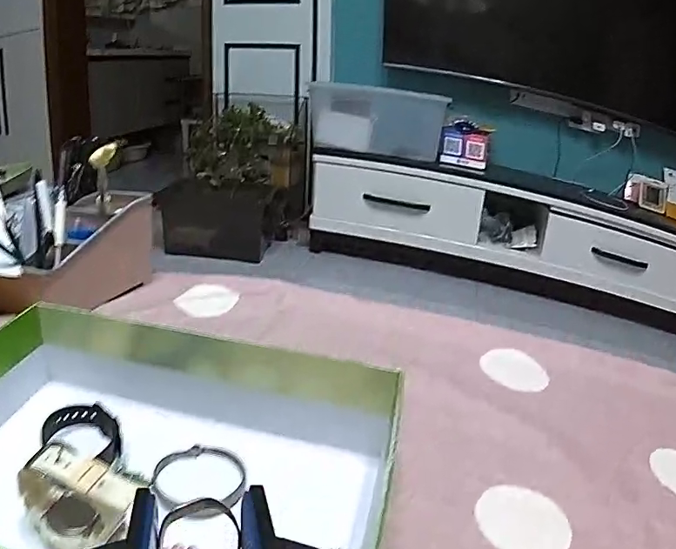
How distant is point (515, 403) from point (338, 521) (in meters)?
0.219

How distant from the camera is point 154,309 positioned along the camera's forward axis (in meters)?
0.524

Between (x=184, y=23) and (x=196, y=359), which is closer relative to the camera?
(x=196, y=359)

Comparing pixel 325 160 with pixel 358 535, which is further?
pixel 325 160

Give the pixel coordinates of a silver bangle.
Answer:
(198, 472)

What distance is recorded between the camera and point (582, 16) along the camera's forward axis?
1.714 metres

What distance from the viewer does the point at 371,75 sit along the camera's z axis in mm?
2039

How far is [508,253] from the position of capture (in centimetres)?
184.7

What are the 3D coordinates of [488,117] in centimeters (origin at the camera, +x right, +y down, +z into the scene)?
(61.1, -62.0, 199.9)

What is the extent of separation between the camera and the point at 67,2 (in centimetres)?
224.4

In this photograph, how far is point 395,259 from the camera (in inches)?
78.33

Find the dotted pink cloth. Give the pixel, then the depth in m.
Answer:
(601, 463), 0.381 m

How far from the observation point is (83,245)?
0.479 m

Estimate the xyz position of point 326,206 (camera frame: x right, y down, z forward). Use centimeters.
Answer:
(-3.5, -24.4, 193.0)

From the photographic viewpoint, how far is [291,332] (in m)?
0.513

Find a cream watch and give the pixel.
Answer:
[71, 489]

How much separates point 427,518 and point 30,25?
2.826m

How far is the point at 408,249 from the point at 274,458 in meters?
1.656

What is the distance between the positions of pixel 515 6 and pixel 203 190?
138.7 centimetres

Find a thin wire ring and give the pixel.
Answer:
[198, 538]

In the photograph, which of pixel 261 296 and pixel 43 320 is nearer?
pixel 43 320
